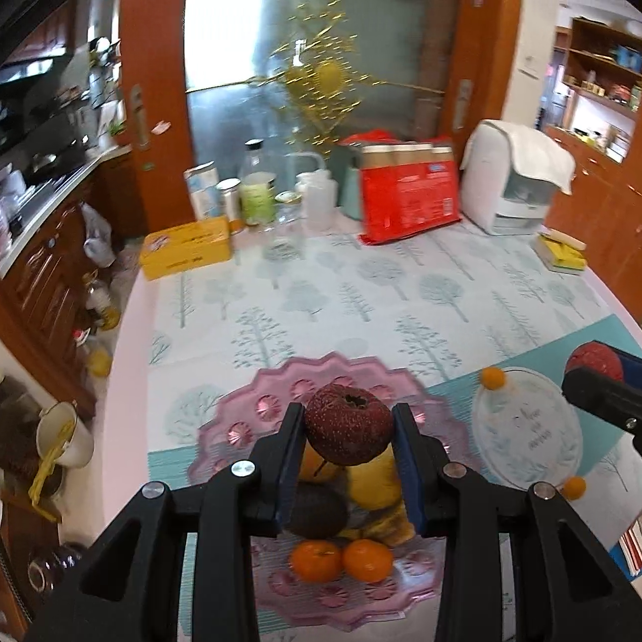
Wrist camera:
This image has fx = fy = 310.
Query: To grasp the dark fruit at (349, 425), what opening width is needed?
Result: ~1.3 inches
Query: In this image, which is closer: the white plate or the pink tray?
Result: the pink tray
